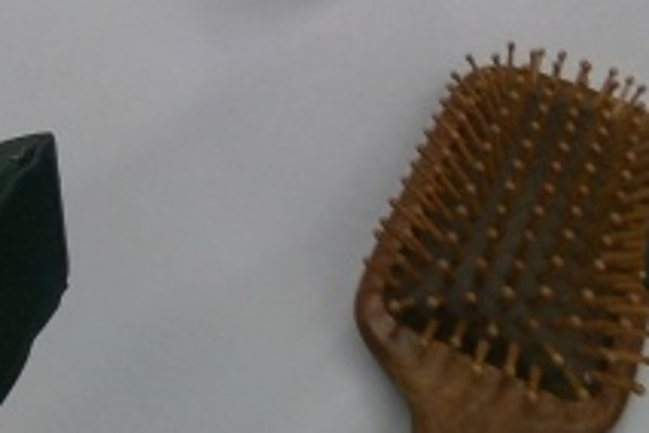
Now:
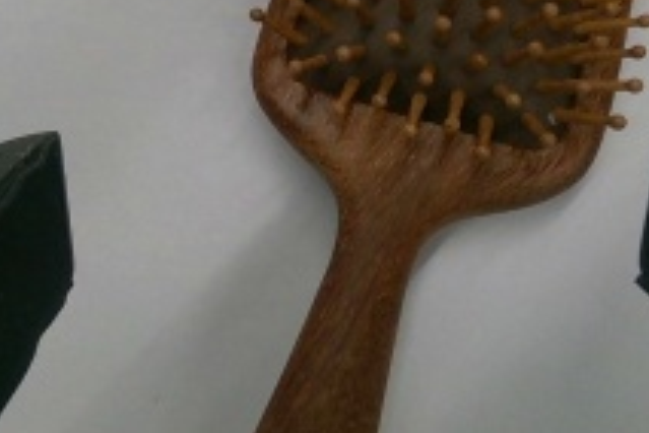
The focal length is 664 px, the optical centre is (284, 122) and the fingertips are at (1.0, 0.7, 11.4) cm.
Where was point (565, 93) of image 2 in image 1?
[598, 358]
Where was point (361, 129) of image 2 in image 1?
[435, 362]
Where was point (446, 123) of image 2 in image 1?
[504, 368]
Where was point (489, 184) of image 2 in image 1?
[535, 423]
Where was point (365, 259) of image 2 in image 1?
out of view
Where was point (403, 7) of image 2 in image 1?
[479, 275]
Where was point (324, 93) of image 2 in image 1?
[410, 328]
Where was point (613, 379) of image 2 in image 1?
out of view
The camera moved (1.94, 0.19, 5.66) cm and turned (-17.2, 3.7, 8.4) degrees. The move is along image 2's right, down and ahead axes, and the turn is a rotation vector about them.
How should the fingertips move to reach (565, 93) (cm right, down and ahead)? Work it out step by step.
In image 1: (598, 358)
Lens distortion: small, but the parallax is too slight for a reliable depth
Depth by eye: about 14.3 cm
Right of the camera = (x - centre x) * depth / focal length = (565 - 284) * 14.3 / 664 = 6.1 cm
Down from the camera = (y - centre y) * depth / focal length = (93 - 122) * 14.3 / 664 = -0.6 cm
From the fingertips = (right, down, depth) - fingertips = (6.1, -0.6, 14.3) - (1.0, 0.7, 11.4) = (5.1, -1.3, 2.9) cm
Is that point where the fingertips would close? no
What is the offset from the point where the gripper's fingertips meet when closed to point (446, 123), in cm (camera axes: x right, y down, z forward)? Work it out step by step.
In image 1: (504, 368)
Lens distortion: small, but the parallax is too slight for a reliable depth
Depth by eye: about 13.1 cm
Right of the camera = (x - centre x) * depth / focal length = (446 - 284) * 13.1 / 664 = 3.2 cm
Down from the camera = (y - centre y) * depth / focal length = (123 - 122) * 13.1 / 664 = 0.0 cm
From the fingertips = (right, down, depth) - fingertips = (3.2, 0.0, 13.1) - (1.0, 0.7, 11.4) = (2.2, -0.7, 1.7) cm
Is that point where the fingertips would close? no
